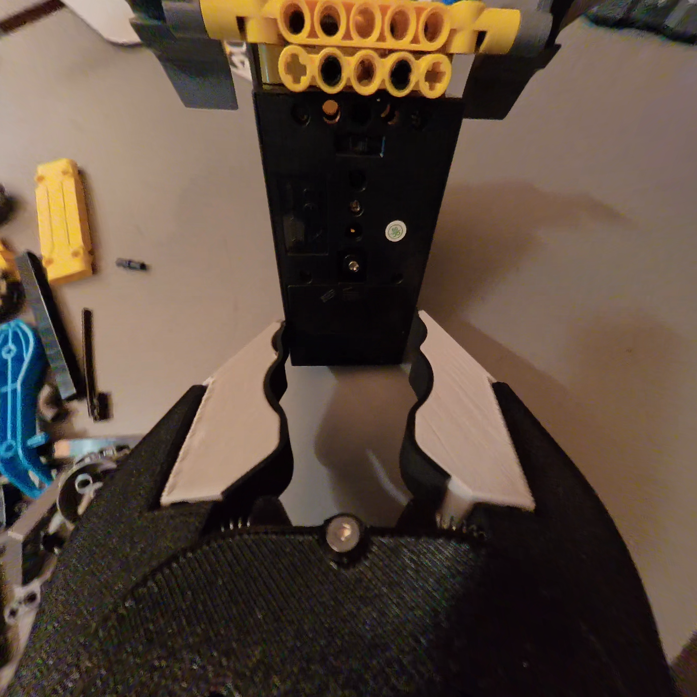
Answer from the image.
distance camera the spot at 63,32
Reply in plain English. Its depth is about 236 mm.
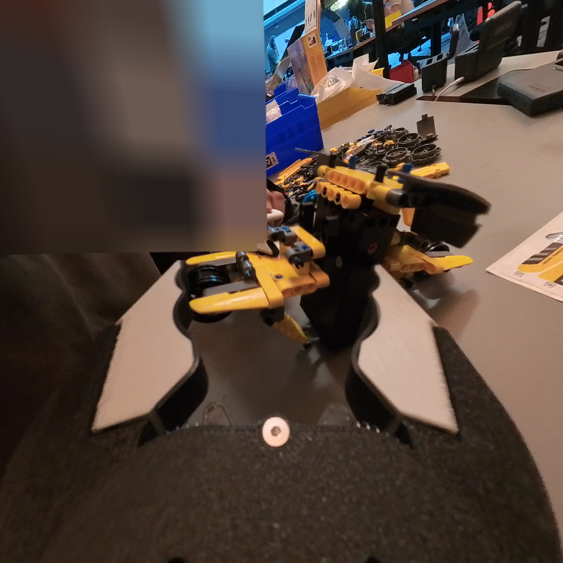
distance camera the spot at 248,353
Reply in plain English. Its depth is about 233 mm.
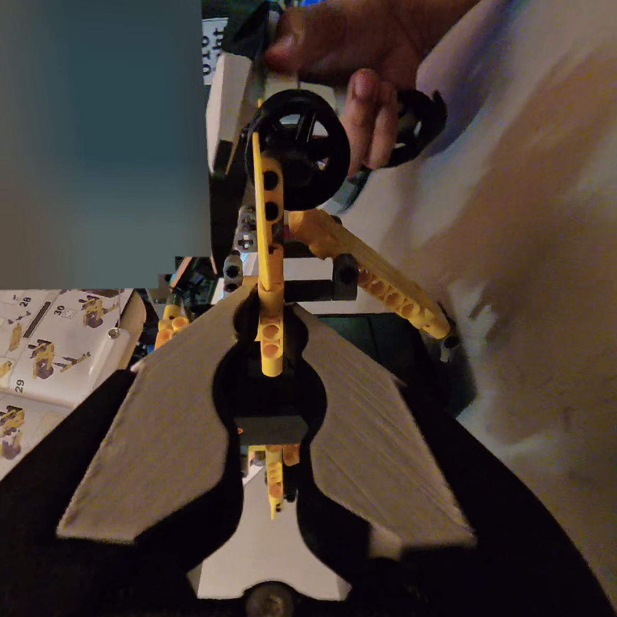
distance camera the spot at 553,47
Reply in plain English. Its depth is about 244 mm.
